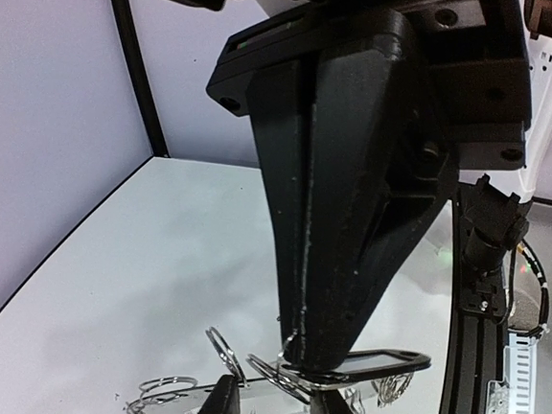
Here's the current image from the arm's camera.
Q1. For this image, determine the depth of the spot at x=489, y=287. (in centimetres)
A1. Somewhere near 39 cm.

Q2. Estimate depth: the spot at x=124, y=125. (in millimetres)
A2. The depth is 721 mm.

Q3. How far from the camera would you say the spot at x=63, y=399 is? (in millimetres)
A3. 323 mm.

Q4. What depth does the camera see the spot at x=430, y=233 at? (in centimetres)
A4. It's 50 cm away.

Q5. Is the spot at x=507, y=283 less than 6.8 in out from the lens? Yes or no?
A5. No.

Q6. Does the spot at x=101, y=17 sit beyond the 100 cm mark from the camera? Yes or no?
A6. No.

